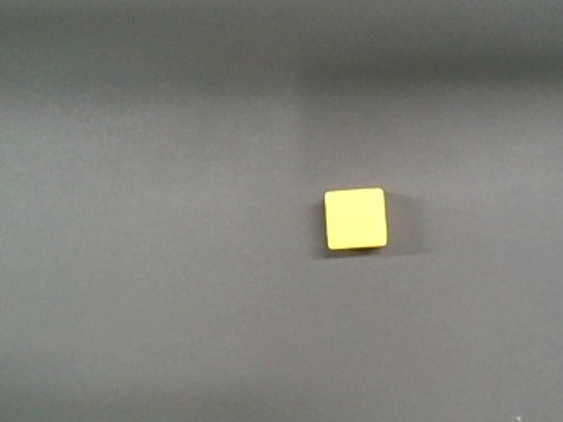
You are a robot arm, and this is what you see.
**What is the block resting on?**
The block is resting on a plain grey surface.

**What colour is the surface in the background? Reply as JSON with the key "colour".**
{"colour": "grey"}

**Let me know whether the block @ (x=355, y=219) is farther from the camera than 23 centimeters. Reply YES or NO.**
YES

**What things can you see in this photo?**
A yellow block and a plain grey surface are in view.

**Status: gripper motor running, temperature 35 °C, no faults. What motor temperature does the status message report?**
The status message reports a motor temperature of 35 °C.

